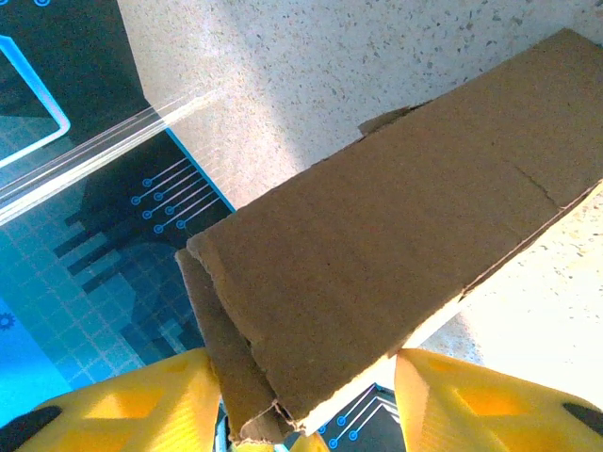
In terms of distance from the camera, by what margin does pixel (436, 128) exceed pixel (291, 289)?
1.0 inches.

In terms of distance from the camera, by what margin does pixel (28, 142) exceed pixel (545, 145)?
19.4 inches.

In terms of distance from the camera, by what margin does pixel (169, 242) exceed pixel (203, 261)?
24.9 inches.

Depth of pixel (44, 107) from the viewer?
22.2 inches.

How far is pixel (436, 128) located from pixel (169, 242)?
26.9 inches.

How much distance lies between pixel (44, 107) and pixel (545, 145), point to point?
26.6 inches.

